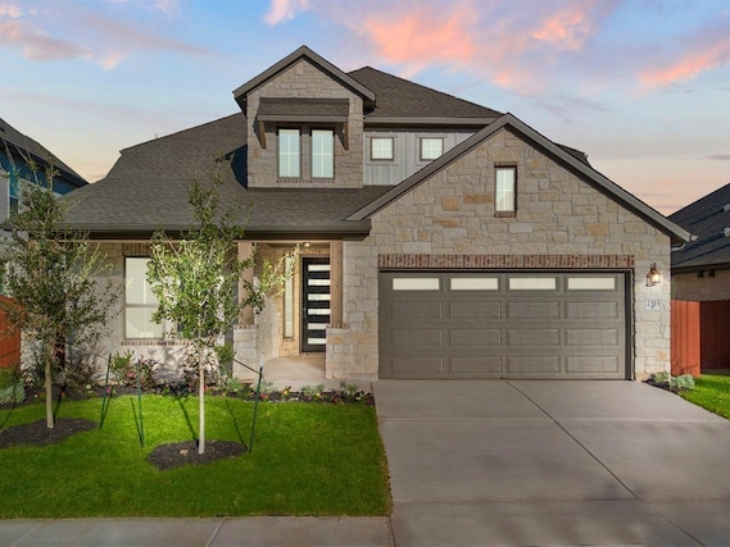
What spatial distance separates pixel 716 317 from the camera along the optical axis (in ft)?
56.8

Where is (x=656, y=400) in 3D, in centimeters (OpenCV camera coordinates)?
(566, 247, 1148)

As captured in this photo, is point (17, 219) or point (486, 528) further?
point (17, 219)

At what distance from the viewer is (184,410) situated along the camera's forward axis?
9934 mm

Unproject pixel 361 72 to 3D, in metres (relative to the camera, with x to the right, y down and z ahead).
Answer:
(-0.14, -6.71, 19.36)

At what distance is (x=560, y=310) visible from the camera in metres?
13.4

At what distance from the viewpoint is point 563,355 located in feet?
44.0

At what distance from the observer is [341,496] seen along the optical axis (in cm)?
649

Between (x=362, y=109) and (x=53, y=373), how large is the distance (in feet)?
32.7

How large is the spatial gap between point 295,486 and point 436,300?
7252mm

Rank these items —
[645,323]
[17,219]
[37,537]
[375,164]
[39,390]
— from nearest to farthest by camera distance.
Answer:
1. [37,537]
2. [17,219]
3. [39,390]
4. [645,323]
5. [375,164]

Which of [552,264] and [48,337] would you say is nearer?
[48,337]

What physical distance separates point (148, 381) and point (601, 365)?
994cm

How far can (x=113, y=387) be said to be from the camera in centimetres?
1157

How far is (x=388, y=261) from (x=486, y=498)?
7071 mm

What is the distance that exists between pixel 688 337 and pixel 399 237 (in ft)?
24.0

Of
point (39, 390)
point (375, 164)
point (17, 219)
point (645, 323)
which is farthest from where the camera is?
point (375, 164)

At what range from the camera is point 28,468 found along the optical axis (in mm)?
7269

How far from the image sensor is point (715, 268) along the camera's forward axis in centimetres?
1771

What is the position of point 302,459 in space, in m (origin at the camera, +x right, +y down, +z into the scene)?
(-0.83, 2.45, 7.62)

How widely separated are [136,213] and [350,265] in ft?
16.5

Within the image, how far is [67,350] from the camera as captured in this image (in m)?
13.3

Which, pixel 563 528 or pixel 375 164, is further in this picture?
pixel 375 164
